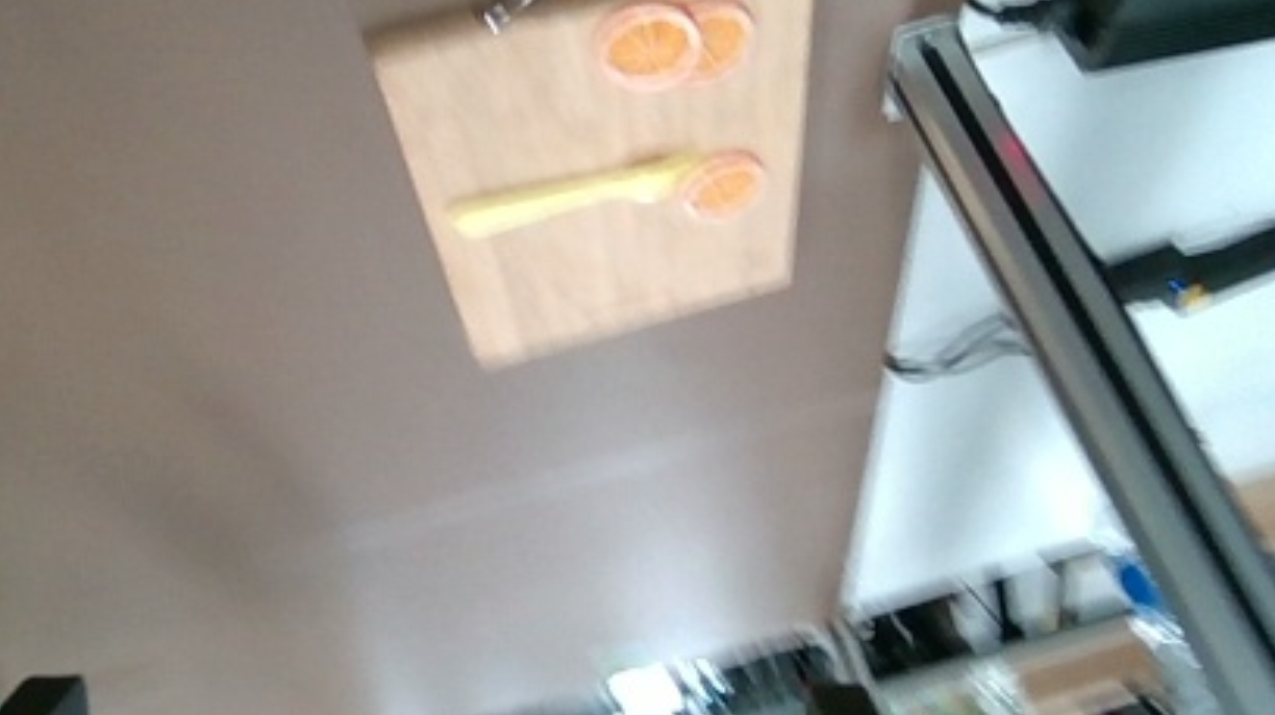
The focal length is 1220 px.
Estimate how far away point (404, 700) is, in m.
1.605
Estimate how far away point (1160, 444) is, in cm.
56.6
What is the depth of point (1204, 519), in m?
0.543
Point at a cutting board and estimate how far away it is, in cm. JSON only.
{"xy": [501, 110], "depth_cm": 67.7}
